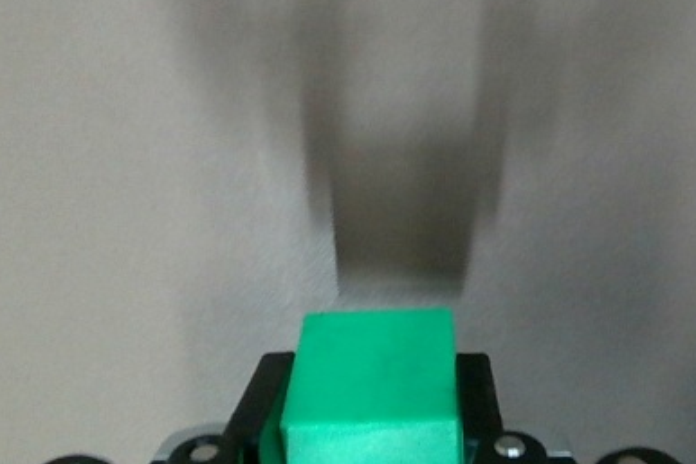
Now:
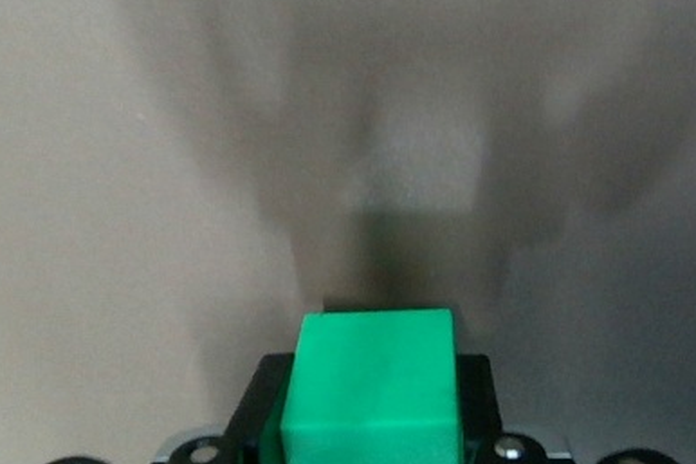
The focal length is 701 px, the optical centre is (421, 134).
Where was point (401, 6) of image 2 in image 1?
[460, 316]
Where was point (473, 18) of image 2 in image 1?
[509, 327]
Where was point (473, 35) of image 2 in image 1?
[508, 336]
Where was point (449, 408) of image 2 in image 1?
moved
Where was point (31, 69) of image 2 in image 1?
[177, 337]
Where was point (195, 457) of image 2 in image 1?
on the gripper
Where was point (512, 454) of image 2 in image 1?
on the gripper
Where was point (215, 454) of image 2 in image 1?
on the gripper
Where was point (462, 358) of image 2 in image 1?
on the gripper
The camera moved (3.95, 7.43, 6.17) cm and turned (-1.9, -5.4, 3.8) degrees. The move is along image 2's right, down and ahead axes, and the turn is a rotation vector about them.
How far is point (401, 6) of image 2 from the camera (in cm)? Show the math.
Same point in image 1: (460, 316)
Lens distortion: small
With the camera's turn undone = (460, 316) rotated by (1.9, 5.4, -3.8) degrees = (537, 288)
Parallax in y = 288 − 6 = 282 px
Pixels from centre = 288 − 134 = 154 px
Depth = (focal length × move down − pixels from centre × move ahead) ÷ parallax = (701 × 7.43 − 154 × 6.17) ÷ 282 = (5208.43 − 950.18) ÷ 282 = 4258.25 ÷ 282 = 15.1 cm
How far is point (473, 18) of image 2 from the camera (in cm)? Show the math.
Same point in image 1: (509, 327)
Lens distortion: small
With the camera's turn undone = (509, 327) rotated by (1.9, 5.4, -3.8) degrees = (588, 297)
Parallax in y = 297 − 18 = 279 px
Pixels from centre = 297 − 134 = 163 px
Depth = (focal length × move down − pixels from centre × move ahead) ÷ parallax = (701 × 7.43 − 163 × 6.17) ÷ 279 = (5208.43 − 1005.71) ÷ 279 = 4202.72 ÷ 279 = 15.1 cm
